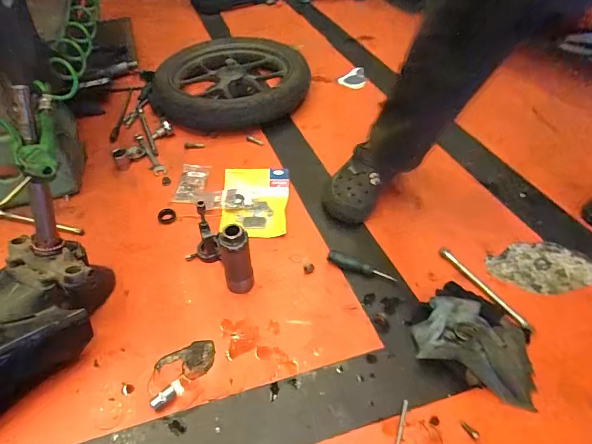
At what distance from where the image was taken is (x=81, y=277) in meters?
0.575

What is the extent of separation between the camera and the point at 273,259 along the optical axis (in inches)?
30.31

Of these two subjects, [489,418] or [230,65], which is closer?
[489,418]

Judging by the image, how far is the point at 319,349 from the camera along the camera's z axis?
0.619 meters

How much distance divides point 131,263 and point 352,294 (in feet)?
1.498

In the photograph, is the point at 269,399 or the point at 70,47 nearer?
the point at 269,399

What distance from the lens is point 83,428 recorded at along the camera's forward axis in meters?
0.520

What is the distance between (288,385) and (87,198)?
679 mm

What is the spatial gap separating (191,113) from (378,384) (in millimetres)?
980

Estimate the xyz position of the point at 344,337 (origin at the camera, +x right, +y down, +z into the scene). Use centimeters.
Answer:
(8.0, 19.8, 63.6)

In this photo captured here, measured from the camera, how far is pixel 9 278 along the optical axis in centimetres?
57.1

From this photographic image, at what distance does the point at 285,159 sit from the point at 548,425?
868 millimetres

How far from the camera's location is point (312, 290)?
2.333 ft

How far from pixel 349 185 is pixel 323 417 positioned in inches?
19.48

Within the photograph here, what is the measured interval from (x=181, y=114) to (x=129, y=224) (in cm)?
50.0

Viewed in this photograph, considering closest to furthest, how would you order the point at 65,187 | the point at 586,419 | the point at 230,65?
the point at 586,419 → the point at 65,187 → the point at 230,65

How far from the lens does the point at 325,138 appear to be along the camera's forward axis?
113.5 centimetres

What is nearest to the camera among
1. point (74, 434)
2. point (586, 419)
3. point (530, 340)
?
point (74, 434)

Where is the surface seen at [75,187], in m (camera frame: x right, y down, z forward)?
(-0.574, -0.090, 0.914)

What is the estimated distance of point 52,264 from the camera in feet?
1.867

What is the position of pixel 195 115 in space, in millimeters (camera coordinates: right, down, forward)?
(-332, -345, 1209)

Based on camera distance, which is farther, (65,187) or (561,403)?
(65,187)

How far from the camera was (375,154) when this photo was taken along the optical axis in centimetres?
83.6
